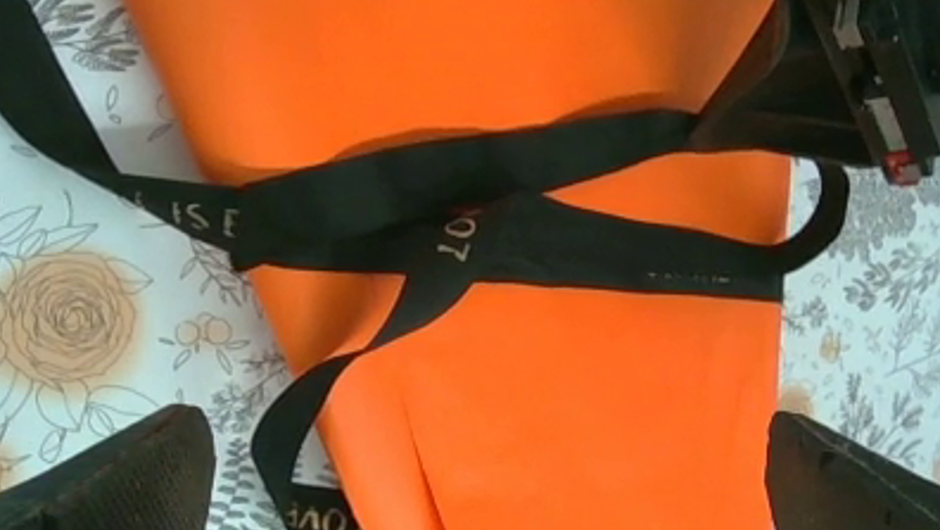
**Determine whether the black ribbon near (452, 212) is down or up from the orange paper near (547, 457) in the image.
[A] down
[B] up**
[B]

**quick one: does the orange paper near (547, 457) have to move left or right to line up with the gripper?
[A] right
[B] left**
[B]

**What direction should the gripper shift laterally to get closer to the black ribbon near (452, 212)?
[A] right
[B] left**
[B]

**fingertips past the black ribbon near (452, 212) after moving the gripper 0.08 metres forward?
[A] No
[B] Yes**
[A]

